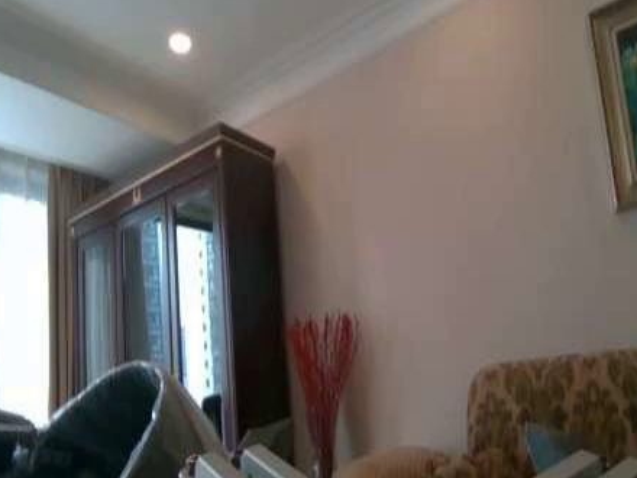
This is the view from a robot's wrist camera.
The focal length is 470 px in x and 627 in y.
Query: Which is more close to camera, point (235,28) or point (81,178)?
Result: Point (235,28) sits closer.
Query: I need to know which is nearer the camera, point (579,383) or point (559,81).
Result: Point (579,383), it seems.
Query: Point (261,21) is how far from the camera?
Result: Roughly 279 cm.
